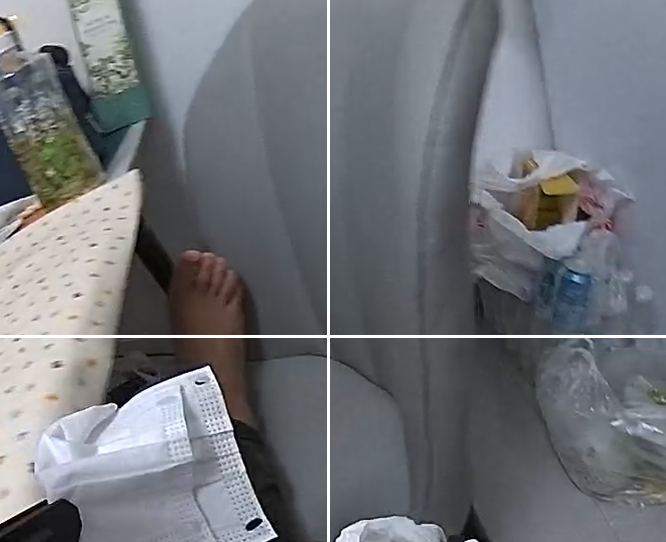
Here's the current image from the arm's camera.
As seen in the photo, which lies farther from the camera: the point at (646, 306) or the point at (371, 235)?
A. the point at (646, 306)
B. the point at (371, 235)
A
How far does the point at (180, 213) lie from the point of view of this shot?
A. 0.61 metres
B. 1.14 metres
B
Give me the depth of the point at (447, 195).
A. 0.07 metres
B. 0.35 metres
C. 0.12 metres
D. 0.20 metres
B
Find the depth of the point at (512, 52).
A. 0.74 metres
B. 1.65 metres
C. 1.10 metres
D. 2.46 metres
C
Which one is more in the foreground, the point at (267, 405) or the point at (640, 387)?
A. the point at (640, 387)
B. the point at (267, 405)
B
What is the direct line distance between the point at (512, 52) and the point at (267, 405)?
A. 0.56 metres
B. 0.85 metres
B
